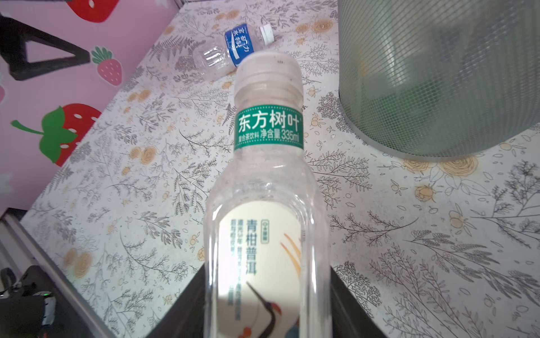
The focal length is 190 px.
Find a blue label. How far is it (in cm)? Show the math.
Position in the image: (237, 37)
Edges: (228, 48), (251, 42)
Apparent span = sqrt((251 - 228)**2 + (48 - 42)**2) = 24 px
Physical span ~ 4.5 cm
Distance from the camera = focal length * physical span / apparent span = 190 * 4.5 / 24 = 35.6 cm
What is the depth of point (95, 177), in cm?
40.6
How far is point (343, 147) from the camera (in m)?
0.28
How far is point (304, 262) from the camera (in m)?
0.07
